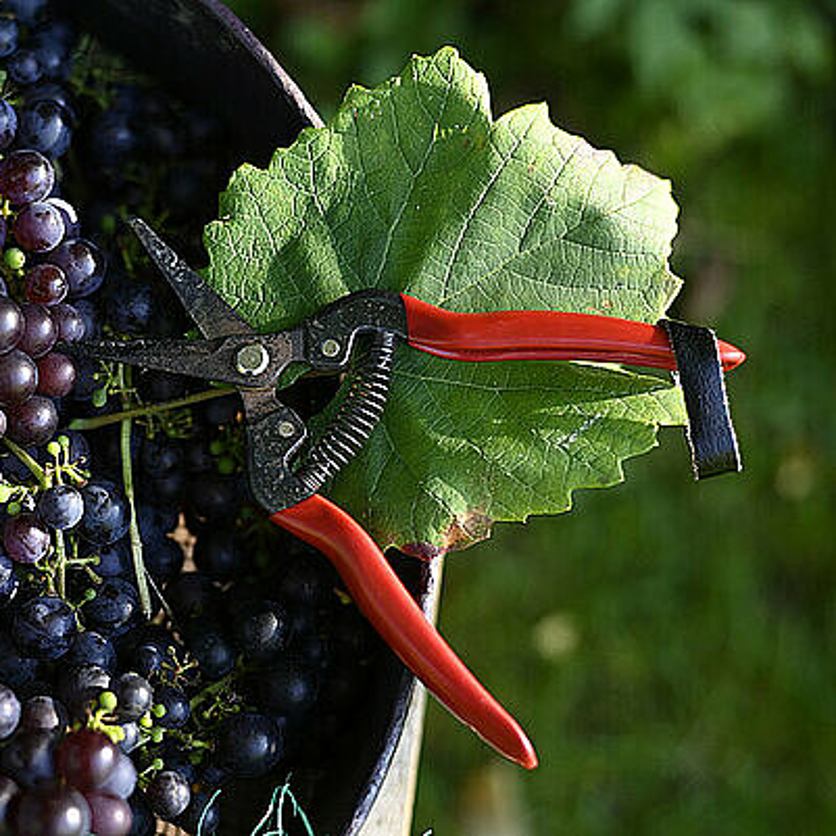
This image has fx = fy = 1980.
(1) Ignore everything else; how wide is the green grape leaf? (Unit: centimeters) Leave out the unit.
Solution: 13.6
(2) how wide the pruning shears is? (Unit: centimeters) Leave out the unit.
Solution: 9.3
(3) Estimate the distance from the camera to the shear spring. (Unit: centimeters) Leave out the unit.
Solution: 55.9
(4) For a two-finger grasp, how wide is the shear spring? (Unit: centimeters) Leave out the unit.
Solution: 1.1
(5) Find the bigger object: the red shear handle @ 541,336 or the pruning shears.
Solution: pruning shears
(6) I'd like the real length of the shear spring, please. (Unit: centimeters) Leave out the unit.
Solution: 5.0
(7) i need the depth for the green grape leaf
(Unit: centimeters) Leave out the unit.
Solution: 57.3
